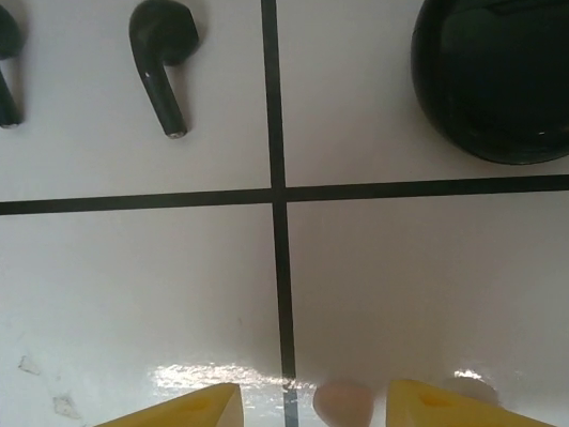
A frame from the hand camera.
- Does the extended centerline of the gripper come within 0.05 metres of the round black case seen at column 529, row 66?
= no
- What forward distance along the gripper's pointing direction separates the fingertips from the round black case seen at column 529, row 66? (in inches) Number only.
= 1.0
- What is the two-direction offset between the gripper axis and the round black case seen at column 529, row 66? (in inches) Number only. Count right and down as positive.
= 1.7, -2.6
